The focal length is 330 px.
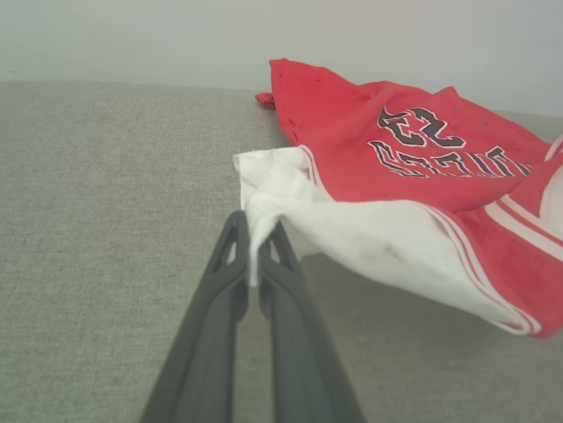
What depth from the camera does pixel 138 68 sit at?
0.52 meters

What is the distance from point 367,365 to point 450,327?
0.197ft

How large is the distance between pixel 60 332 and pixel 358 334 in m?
0.16

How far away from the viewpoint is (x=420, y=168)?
296 mm

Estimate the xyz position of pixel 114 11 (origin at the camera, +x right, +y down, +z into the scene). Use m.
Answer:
(-0.247, -0.296, 0.456)

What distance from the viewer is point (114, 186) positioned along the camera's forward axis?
0.24 meters

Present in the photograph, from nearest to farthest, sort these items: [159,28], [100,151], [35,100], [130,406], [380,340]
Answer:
[130,406]
[380,340]
[100,151]
[35,100]
[159,28]

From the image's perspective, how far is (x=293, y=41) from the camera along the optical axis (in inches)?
20.63

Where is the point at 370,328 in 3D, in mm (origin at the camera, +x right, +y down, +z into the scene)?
(50, 66, 193)

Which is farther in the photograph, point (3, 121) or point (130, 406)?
point (3, 121)

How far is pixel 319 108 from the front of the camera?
1.089 ft

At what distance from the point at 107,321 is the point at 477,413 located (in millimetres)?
198

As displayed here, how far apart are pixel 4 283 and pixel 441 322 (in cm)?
25.3

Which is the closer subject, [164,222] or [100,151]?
[164,222]

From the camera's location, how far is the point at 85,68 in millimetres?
508

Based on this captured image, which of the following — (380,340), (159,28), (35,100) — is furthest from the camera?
(159,28)

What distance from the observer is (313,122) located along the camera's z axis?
1.017ft

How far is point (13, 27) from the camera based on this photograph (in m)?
0.45

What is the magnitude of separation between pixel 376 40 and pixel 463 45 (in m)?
0.16

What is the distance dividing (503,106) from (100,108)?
0.73 m

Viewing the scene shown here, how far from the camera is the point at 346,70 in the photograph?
1.871ft

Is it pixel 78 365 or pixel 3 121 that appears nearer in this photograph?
pixel 78 365

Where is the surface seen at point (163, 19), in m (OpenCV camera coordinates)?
(-0.179, -0.291, 0.475)
